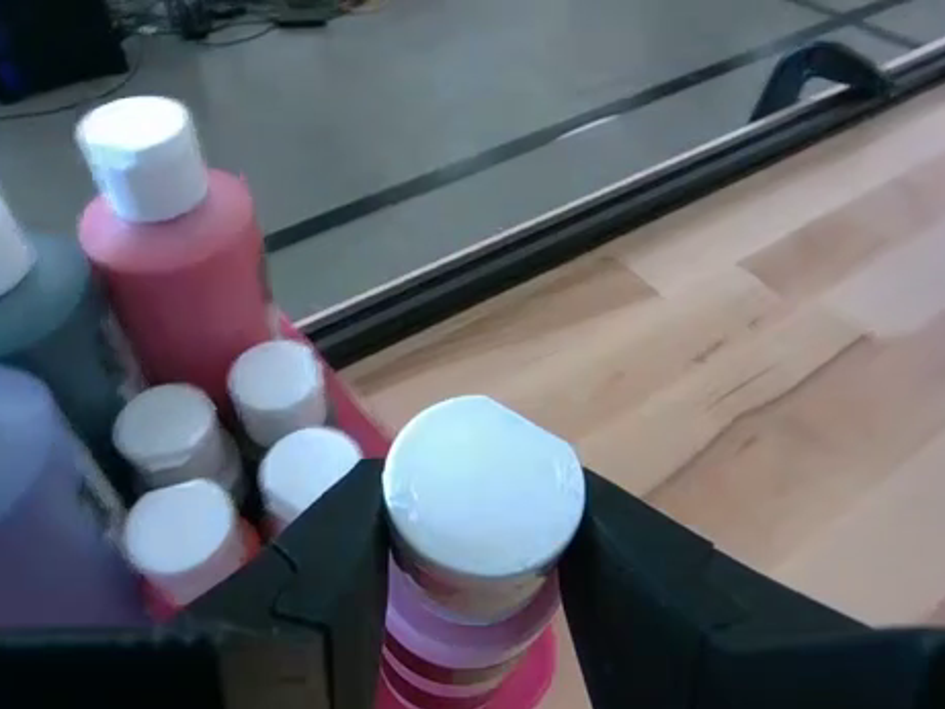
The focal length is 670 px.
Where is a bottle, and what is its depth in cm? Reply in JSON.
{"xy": [169, 224], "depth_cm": 17.9}
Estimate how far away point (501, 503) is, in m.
0.087
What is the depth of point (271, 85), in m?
2.245
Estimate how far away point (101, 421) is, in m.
0.188
